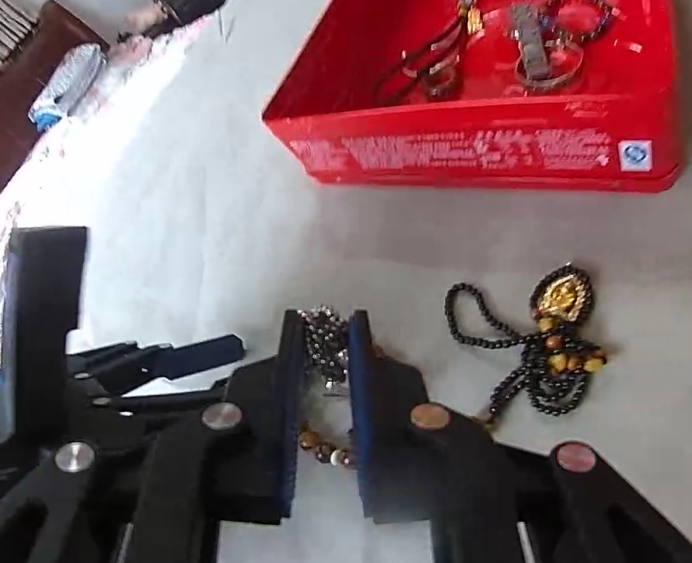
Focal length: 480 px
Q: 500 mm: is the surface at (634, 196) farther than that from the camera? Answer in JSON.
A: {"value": false}
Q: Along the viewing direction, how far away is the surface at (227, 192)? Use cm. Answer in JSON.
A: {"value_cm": 39.9}
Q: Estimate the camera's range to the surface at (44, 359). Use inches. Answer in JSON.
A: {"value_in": 6.0}
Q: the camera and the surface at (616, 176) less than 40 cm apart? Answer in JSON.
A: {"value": true}
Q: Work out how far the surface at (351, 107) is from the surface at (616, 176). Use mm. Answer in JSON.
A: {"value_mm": 224}
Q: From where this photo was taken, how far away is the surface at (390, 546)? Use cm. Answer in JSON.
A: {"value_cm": 19.8}
